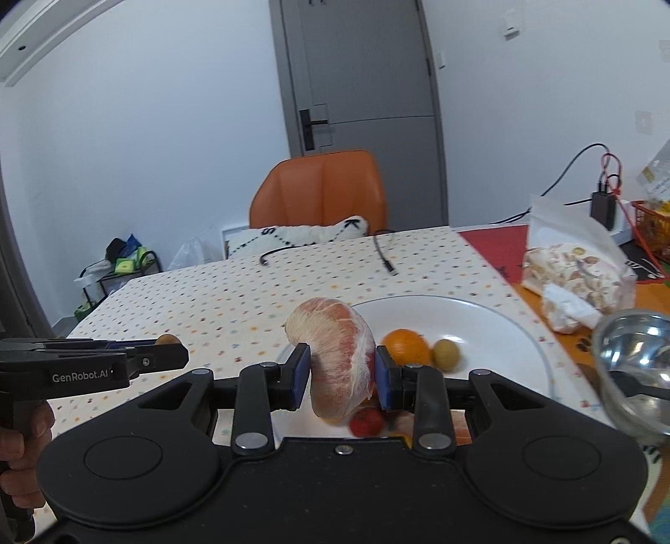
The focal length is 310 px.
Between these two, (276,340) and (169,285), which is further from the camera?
(169,285)

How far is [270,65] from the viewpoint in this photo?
143.9 cm

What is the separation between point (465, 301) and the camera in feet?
0.911

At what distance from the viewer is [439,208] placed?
1.847 metres

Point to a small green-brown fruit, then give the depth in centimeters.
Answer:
(445, 354), 23.8 centimeters

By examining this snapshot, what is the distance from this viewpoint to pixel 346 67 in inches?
57.86

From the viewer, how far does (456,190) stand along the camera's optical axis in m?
1.653

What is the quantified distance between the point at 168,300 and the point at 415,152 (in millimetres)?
1609

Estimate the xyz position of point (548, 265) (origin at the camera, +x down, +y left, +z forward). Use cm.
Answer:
(-1.2, -24.0, 31.1)

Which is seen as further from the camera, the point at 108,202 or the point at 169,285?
the point at 108,202

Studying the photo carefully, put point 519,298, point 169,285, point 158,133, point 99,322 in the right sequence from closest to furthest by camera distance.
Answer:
1. point 519,298
2. point 99,322
3. point 169,285
4. point 158,133

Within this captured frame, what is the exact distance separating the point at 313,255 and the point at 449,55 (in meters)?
1.429

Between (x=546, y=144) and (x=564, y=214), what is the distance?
753mm

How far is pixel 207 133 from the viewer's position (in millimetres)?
1566

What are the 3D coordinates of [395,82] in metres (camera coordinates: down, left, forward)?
(-1.103, -0.293, 1.520)

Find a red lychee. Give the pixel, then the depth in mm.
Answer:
(367, 421), 195 mm

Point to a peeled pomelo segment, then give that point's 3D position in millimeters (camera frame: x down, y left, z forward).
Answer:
(341, 356), at (35, 1, 132)

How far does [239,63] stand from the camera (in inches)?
55.64

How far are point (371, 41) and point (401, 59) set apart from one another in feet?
0.668

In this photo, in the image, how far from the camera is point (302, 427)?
200 mm

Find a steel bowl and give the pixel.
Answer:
(637,368)
